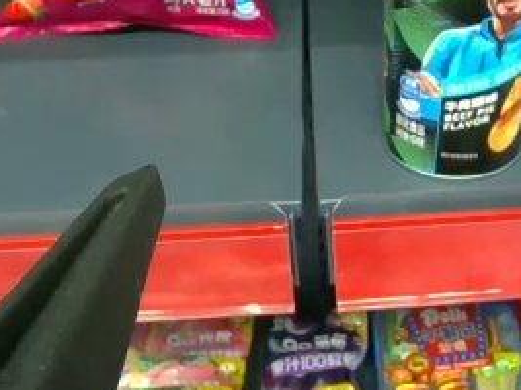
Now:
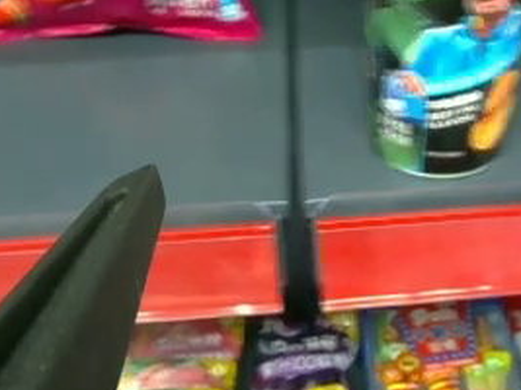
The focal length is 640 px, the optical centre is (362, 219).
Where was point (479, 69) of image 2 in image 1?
[496, 70]
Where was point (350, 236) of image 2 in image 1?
[362, 237]
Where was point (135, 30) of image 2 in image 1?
[150, 27]
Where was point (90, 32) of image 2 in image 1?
[105, 29]
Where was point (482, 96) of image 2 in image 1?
[499, 98]
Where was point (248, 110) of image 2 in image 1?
[262, 108]
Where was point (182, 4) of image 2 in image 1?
[196, 2]
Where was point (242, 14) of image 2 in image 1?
[257, 13]
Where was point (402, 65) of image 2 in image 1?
[418, 65]
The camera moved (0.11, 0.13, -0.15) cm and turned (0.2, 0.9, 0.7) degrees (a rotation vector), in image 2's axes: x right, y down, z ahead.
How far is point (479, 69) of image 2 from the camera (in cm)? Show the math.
In image 1: (496, 70)
Lens distortion: small
Corrected for the turn = (496, 70) rotated by (-0.2, -0.9, -0.7) degrees = (484, 71)
Shift in x = 484 - 479 = 5 px, too small to triangulate
Depth by eye ≈ 24.4 cm
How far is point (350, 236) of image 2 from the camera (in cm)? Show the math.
In image 1: (362, 237)
Lens distortion: small
Corrected for the turn = (362, 237) rotated by (-0.2, -0.9, -0.7) degrees = (352, 239)
Shift in y = 239 - 236 = 3 px, too small to triangulate
Depth by eye ≈ 26.3 cm
